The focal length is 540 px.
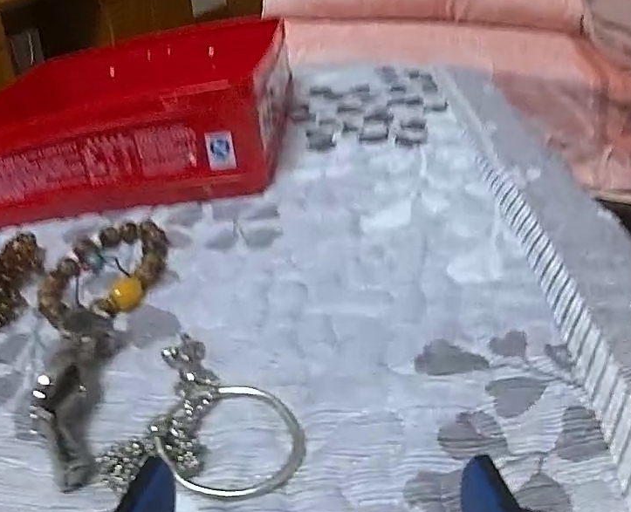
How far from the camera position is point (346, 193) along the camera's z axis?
30.0cm

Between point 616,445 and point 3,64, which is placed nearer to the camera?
point 616,445

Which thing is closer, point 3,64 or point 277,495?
point 277,495

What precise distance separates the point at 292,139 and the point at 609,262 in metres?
0.228

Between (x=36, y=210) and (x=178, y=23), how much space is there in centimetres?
277.3

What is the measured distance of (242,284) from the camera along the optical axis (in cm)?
23.9

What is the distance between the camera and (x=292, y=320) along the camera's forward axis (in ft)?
0.709

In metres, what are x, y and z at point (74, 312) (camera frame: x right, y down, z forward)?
(-0.108, 0.023, 0.222)

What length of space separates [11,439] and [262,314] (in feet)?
0.378

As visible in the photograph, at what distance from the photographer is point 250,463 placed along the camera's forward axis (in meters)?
0.159

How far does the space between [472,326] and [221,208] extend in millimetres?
163

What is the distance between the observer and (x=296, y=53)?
869 millimetres

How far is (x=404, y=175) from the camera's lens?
31.3 cm

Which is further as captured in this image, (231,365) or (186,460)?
(231,365)

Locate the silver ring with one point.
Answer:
(240,440)

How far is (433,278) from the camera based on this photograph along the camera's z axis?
0.229m

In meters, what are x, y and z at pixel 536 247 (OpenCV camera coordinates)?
(0.105, -0.006, 0.241)

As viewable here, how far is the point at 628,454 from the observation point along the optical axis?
141mm
